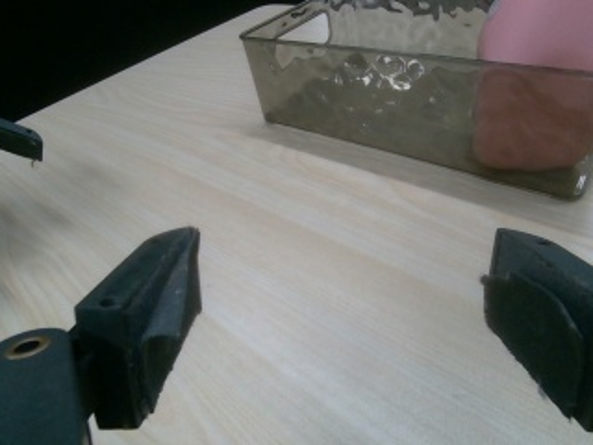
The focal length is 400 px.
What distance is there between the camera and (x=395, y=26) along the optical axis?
38.9cm

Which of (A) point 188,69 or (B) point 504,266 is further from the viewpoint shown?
(A) point 188,69

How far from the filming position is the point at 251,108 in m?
0.399

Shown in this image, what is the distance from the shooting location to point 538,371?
0.258ft

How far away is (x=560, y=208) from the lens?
230 mm

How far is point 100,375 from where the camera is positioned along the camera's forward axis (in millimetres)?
67

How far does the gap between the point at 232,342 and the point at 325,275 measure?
6.1cm

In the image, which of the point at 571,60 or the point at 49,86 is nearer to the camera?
the point at 571,60

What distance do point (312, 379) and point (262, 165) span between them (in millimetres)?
182

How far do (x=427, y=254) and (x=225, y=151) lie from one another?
0.653 feet

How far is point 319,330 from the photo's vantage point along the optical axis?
0.201 metres

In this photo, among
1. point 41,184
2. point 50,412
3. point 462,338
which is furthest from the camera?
point 41,184

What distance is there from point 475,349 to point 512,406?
2.7cm

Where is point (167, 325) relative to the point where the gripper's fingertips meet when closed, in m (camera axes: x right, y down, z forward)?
(-0.036, 0.013, -0.036)

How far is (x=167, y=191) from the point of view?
1.040 feet

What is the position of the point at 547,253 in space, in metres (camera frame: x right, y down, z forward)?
(0.051, 0.006, 0.080)

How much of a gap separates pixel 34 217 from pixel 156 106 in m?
0.182

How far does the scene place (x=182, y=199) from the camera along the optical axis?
30.6cm

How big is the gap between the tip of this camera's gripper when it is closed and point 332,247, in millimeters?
130

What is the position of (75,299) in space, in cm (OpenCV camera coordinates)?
(-13.6, 4.7, 24.9)

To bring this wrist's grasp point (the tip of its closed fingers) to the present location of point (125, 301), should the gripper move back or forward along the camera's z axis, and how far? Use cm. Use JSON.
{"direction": "back", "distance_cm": 4.6}

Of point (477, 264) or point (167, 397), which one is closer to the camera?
point (167, 397)

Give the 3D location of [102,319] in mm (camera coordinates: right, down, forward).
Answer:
(-31, 15, 64)

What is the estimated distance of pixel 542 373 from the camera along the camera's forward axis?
77 mm

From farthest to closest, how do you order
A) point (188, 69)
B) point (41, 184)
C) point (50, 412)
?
point (188, 69) → point (41, 184) → point (50, 412)

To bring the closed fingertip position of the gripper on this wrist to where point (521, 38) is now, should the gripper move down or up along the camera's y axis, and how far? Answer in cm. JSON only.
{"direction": "up", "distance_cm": 10.0}

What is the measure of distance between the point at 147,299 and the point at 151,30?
113.0 cm
